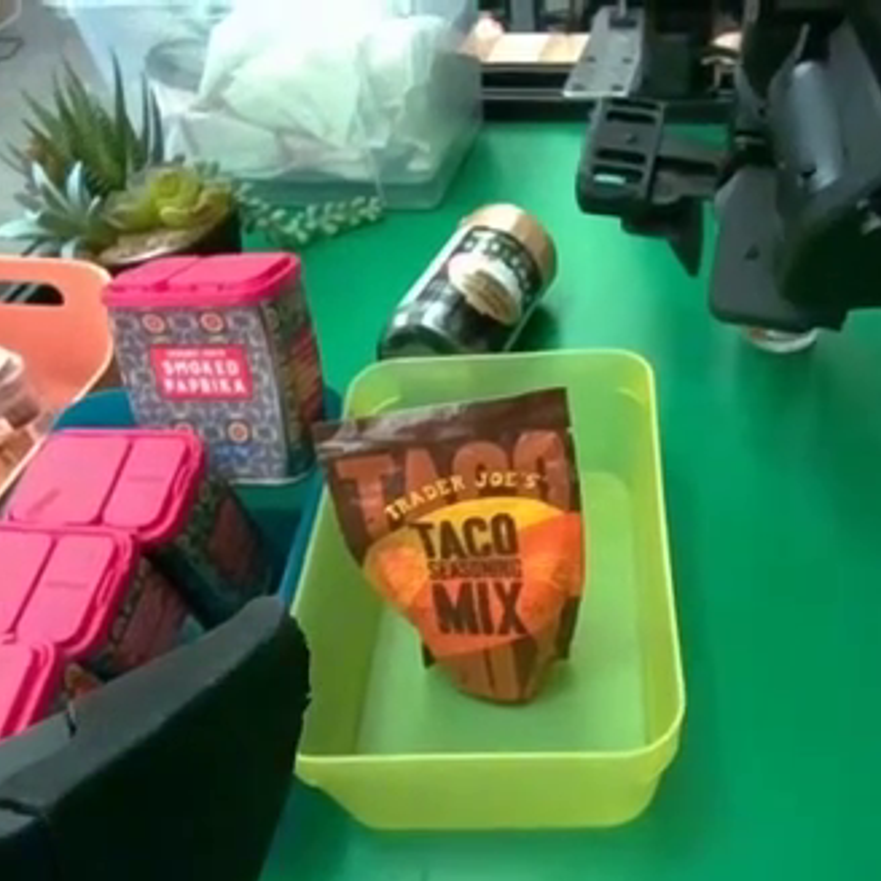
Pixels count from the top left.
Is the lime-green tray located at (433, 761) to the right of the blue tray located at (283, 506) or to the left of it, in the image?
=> right
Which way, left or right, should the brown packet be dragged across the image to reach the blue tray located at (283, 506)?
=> left
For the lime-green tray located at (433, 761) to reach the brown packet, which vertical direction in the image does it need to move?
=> up
